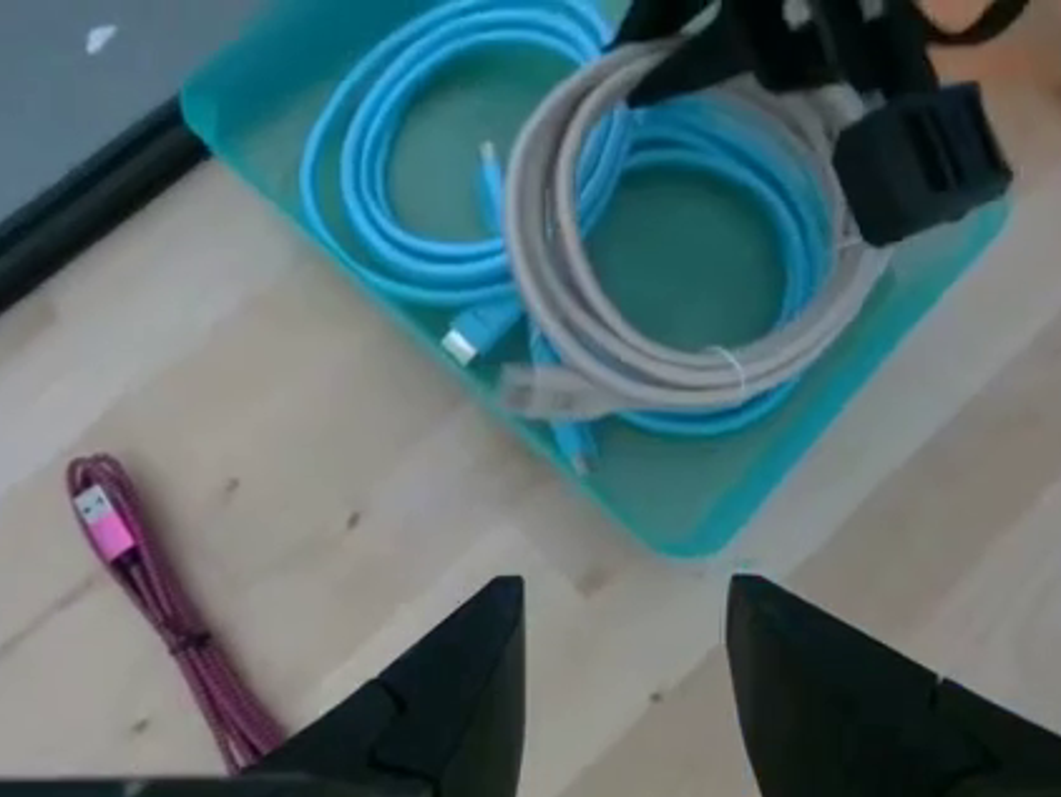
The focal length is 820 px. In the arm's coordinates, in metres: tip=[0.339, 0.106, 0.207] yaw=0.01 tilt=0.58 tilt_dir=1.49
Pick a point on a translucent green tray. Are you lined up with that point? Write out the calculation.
Translucent green tray: pixel (682, 242)
Where the gripper would land: (545, 636)
Offset right in the picture ~ 0.059 m
Offset up in the picture ~ 0.165 m
Picture right, in the arm's axes = (cos(yaw), sin(yaw)) = (cos(0.01), sin(0.01)) = (1.000, 0.010)
Picture up, in the arm's axes = (-sin(yaw), cos(yaw)) = (-0.010, 1.000)
Move = offset right * picture right + offset up * picture up = 0.059 * (1.000, 0.010) + 0.165 * (-0.010, 1.000) = (0.057, 0.166) m
New position = tip + move = (0.339, 0.106) + (0.057, 0.166) = (0.396, 0.272) m
Distance to move = sqrt(0.057**2 + 0.166**2) = 0.176 m
Lined up (within 0.02 m)? 0.176 >= 0.02, so no
